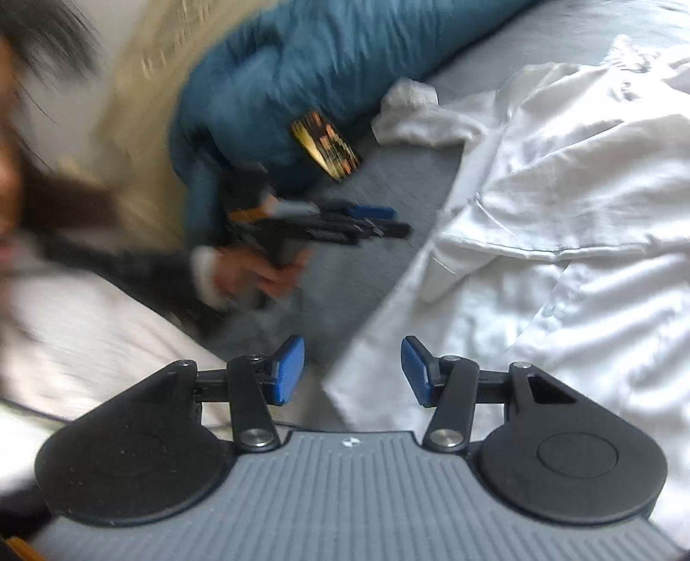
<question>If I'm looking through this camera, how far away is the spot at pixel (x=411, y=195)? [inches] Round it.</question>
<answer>18 inches</answer>
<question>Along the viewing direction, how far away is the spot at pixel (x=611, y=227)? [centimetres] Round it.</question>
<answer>21 centimetres</answer>
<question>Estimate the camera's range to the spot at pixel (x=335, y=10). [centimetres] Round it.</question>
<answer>57 centimetres</answer>
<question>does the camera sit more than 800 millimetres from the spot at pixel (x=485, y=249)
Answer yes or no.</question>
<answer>no</answer>
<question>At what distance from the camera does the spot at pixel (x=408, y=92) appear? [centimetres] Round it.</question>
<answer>57 centimetres</answer>
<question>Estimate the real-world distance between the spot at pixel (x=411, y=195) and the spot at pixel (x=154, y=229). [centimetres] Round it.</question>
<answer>110 centimetres</answer>
